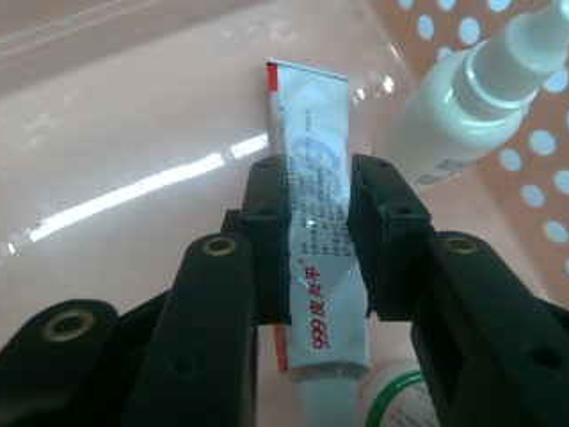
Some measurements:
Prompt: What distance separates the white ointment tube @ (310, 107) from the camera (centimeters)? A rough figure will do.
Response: 13 centimetres, roughly.

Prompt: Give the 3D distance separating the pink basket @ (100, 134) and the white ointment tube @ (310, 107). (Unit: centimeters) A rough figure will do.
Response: I'd say 8 centimetres.

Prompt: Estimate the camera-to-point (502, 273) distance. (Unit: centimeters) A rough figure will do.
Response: That's 7 centimetres.

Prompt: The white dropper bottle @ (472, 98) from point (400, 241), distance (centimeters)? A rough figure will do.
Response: About 4 centimetres apart.

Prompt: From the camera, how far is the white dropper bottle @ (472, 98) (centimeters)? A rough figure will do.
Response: About 10 centimetres from the camera.

